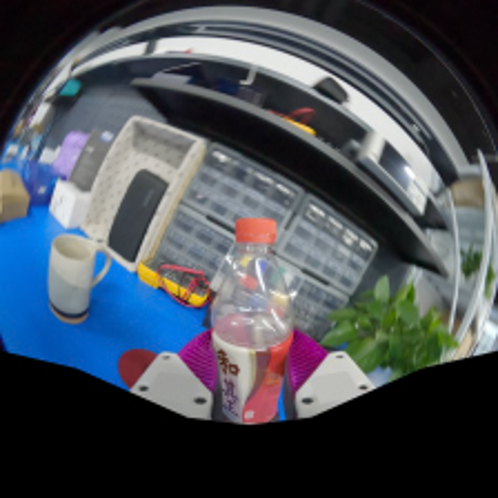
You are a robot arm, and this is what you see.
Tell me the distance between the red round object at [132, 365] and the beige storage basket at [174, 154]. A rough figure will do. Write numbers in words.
Forty-nine centimetres.
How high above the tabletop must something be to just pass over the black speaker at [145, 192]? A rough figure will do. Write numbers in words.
Twenty-two centimetres.
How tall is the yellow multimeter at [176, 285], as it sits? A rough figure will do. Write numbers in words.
Four centimetres.
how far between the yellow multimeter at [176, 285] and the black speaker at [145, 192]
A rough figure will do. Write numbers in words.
Twenty-two centimetres.
